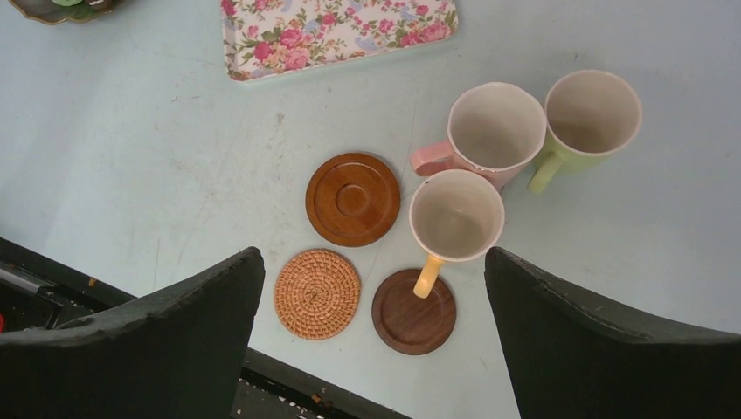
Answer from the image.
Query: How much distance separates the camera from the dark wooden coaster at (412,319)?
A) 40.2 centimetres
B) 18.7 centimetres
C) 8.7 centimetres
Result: A
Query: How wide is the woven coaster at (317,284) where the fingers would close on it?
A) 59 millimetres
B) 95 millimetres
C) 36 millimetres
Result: B
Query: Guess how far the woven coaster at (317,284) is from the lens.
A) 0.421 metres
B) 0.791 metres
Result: A
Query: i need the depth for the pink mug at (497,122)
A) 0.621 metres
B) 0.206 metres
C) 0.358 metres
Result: C
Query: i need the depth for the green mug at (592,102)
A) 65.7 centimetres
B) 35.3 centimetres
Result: B
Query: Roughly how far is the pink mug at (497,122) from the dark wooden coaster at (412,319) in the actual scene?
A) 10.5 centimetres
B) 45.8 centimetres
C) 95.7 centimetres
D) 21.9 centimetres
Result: D
